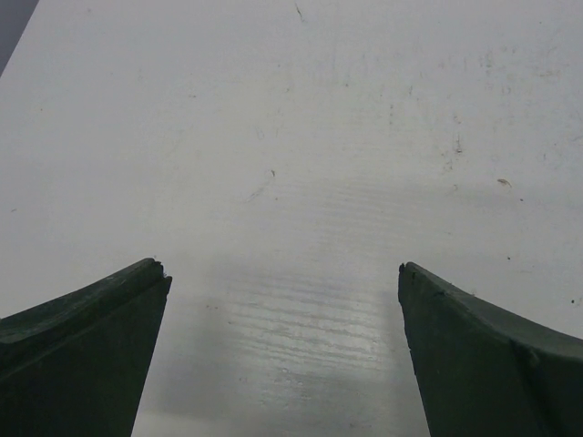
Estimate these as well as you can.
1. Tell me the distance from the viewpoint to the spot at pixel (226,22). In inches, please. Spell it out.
ten inches
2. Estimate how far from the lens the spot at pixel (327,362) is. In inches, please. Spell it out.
seven inches
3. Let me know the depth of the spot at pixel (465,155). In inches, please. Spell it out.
eight inches
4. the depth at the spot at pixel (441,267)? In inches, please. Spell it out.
seven inches
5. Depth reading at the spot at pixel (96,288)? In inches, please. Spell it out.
four inches
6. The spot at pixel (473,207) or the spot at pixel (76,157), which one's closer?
the spot at pixel (473,207)
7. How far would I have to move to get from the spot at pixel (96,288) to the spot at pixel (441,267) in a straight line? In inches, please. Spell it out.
six inches
